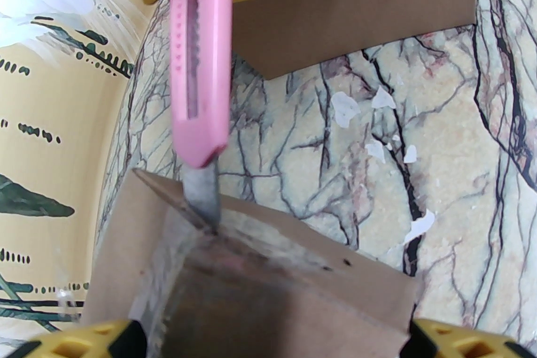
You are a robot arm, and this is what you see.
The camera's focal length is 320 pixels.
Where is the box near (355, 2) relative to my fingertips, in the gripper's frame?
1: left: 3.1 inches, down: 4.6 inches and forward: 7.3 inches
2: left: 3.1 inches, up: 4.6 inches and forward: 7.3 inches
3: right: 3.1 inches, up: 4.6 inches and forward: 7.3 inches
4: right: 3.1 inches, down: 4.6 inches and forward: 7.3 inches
3
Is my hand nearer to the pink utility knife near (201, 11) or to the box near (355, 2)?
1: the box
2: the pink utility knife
2
